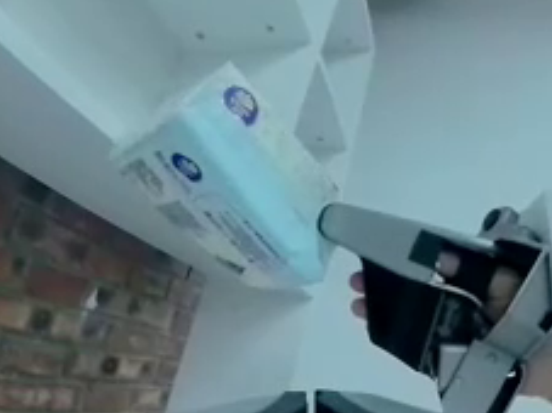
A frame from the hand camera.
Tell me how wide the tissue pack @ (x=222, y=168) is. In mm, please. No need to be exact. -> 84 millimeters
